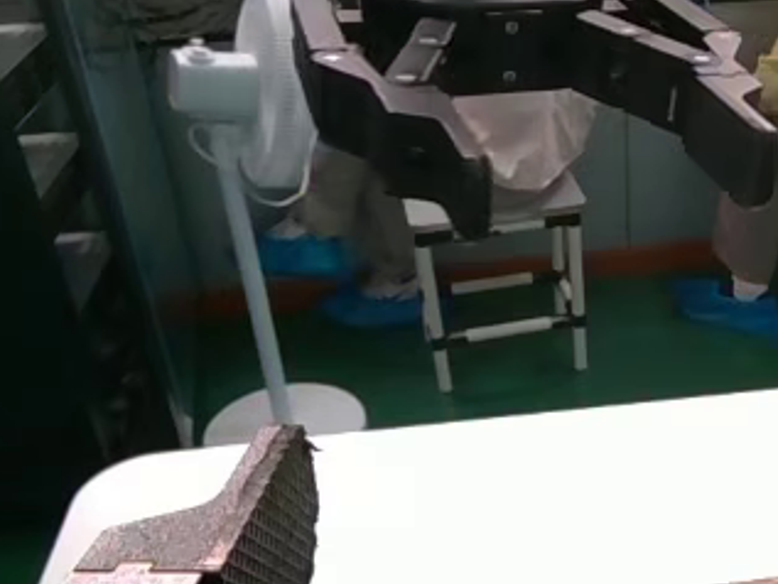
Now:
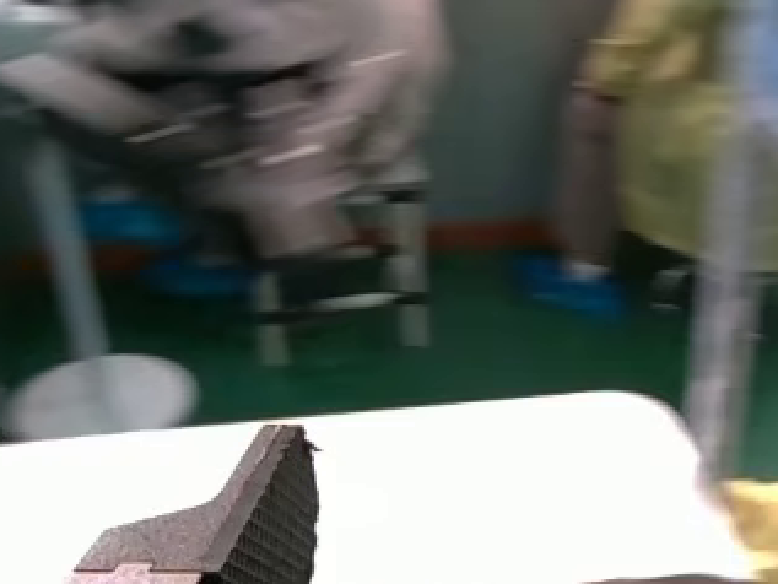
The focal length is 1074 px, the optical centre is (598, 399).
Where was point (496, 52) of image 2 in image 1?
hidden
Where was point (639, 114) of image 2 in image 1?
out of view
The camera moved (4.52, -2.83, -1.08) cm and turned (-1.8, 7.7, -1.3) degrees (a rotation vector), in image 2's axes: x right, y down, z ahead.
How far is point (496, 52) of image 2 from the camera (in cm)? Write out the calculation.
Match in image 1: hidden, so can't triangulate
Estimated depth: about 248.8 cm
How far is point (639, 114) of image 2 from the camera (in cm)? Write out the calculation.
Match in image 1: out of view, so can't triangulate
Estimated depth: about 228.7 cm
